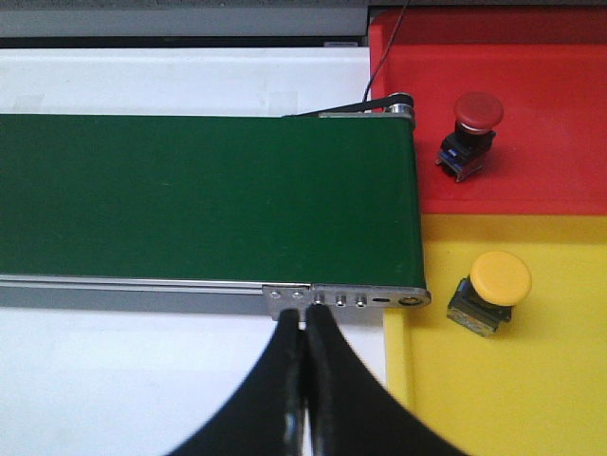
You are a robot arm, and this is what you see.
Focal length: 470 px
Question: teleop here, will the yellow button @ (x=500, y=277) fit between the pads at 0.02 m open?
Answer: no

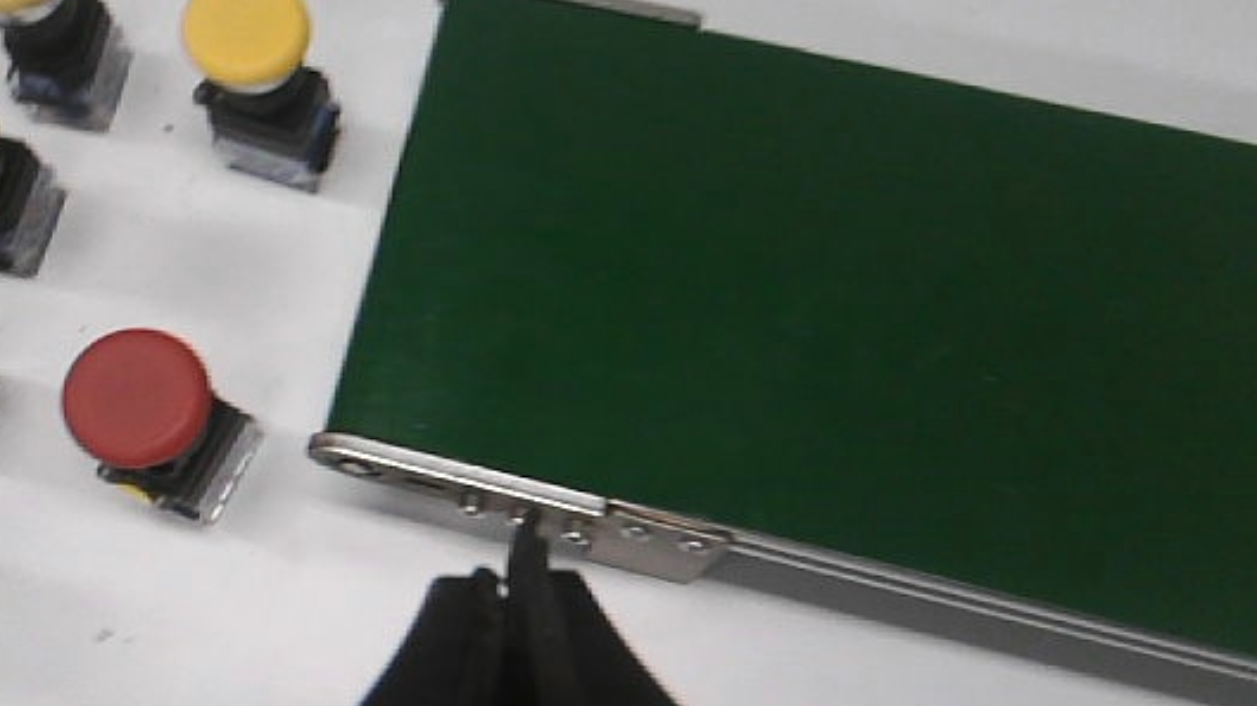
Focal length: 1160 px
Question: teleop here, will the red-capped button @ (x=141, y=388) fit between the pads at 0.074 m open?
Answer: yes

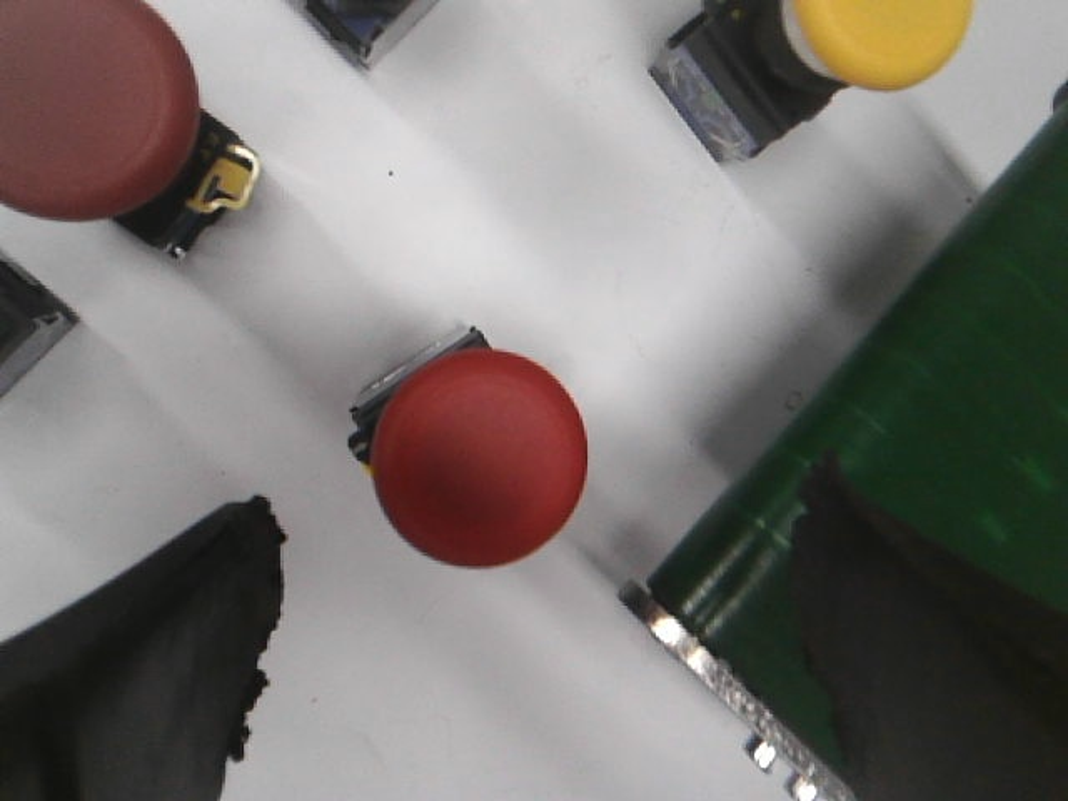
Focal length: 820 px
Question: teleop here, will the red button @ (x=479, y=438) fit between the pads at 0.06 m open?
Answer: yes

